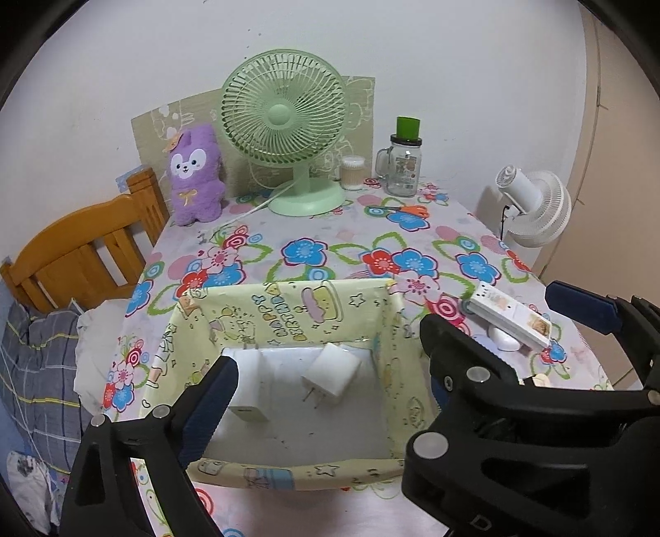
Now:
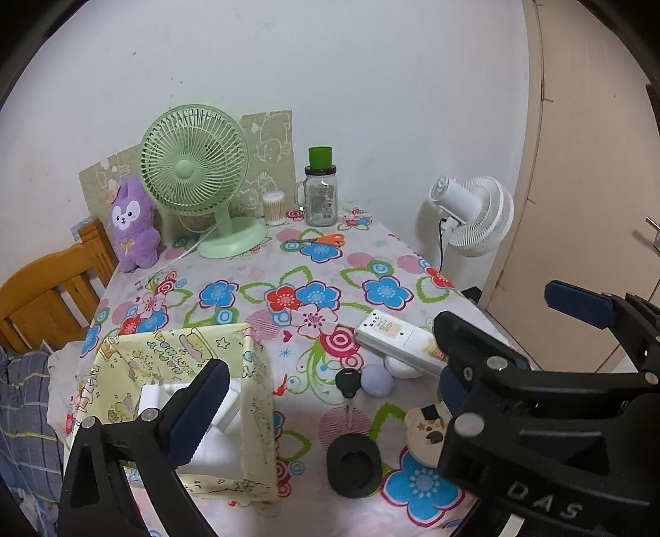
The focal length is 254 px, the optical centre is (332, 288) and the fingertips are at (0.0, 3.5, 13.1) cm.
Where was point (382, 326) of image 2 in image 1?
[492, 298]
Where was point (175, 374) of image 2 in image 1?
[275, 337]
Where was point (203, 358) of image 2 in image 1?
[324, 318]
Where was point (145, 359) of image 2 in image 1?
[240, 318]
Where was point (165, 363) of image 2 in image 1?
[268, 323]
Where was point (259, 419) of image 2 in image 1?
[424, 385]
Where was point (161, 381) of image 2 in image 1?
[257, 346]
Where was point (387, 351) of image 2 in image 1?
[495, 322]
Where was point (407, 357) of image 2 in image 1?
[515, 330]
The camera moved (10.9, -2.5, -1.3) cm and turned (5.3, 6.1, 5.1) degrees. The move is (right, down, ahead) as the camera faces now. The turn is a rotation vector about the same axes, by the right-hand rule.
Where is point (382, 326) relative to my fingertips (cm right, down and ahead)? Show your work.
Same point in image 1: (492, 298)
Lens distortion: too large to triangulate
Depth ~ 30.0 cm
Right of the camera = (x - centre x) * depth / focal length = (382 - 332) * 30.0 / 254 = 5.9 cm
Down from the camera = (y - centre y) * depth / focal length = (326 - 288) * 30.0 / 254 = 4.5 cm
From the fingertips = (right, down, depth) - fingertips = (5.9, 4.5, 30.0) - (0.0, 3.5, 13.1) = (5.9, 1.0, 16.9) cm
Would closing now pinch that exact spot? no
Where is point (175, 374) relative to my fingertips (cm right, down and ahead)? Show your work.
Same point in image 1: (275, 337)
Lens distortion: too large to triangulate
Depth ~ 24.7 cm
Right of the camera ~ -18.6 cm
Down from the camera ~ 10.2 cm
From the fingertips = (right, down, depth) - fingertips = (-18.6, 10.2, 24.7) - (0.0, 3.5, 13.1) = (-18.6, 6.7, 11.6) cm
Would closing now pinch that exact spot? no
